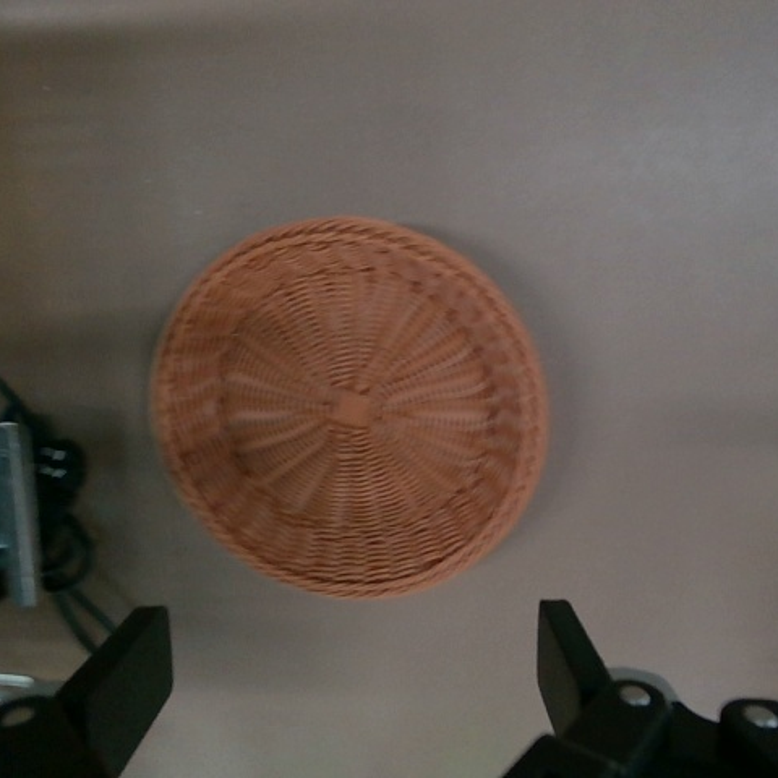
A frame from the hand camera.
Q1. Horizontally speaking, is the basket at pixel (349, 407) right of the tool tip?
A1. no

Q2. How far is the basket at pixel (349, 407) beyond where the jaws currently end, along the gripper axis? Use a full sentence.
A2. Ignoring sideways offset, the basket at pixel (349, 407) is ahead of the fingertips along the gripper's pointing direction by 342 mm.

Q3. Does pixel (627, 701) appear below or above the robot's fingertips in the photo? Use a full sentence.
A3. In the photo, pixel (627, 701) is below the robot's fingertips.

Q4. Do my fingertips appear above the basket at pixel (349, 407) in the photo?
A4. No.

